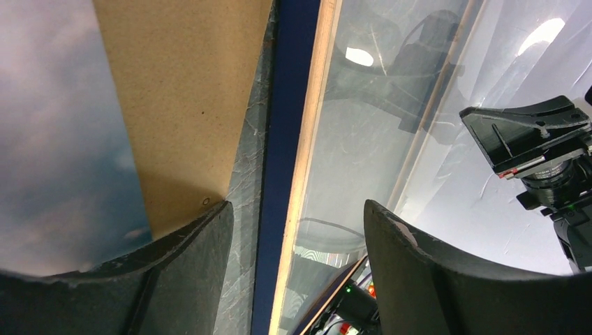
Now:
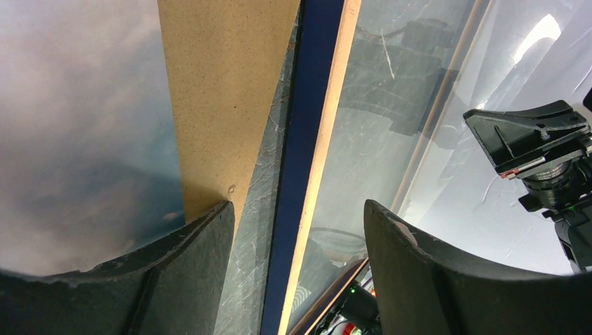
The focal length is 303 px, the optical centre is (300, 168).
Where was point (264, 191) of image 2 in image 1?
[246, 199]
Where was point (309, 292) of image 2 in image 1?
[300, 296]
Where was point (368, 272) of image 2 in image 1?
[365, 271]
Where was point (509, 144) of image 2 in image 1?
[508, 143]
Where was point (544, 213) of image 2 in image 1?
[542, 211]
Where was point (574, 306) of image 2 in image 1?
on the gripper
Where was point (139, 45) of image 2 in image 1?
[73, 48]
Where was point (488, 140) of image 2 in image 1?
[485, 139]
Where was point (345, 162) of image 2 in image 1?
[335, 164]
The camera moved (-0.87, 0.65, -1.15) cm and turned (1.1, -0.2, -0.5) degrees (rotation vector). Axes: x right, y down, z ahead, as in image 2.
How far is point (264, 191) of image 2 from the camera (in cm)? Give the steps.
In image 1: (246, 199)
Lens distortion: small
Without the rotation = (246, 199) rotated by (-1.1, 0.2, 0.5) degrees = (247, 204)
Shift in x = 247 - 264 = -17 px
Pixels from centre = 247 - 300 = -53 px
Depth = (focal length * move right - pixels from centre * move ahead) / shift = (303 * (-0.87) - (-53) * (-1.15)) / (-17) = (-263.61 - 60.95) / (-17) = -324.56 / (-17) = 19.1 cm
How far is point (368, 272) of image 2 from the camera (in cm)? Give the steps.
In image 1: (365, 271)
Lens distortion: small
Without the rotation = (365, 271) rotated by (-1.1, 0.2, 0.5) degrees = (366, 278)
Shift in y = 278 - 272 = 6 px, too small to triangulate
Depth by eye ~ 63.8 cm
